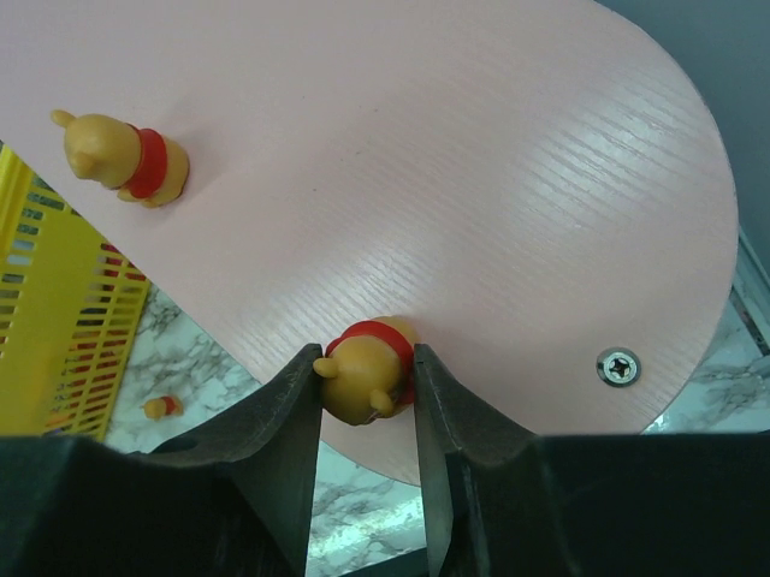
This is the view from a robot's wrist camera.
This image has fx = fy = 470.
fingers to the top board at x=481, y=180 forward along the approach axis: 2 in.
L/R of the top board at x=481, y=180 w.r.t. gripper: Right.
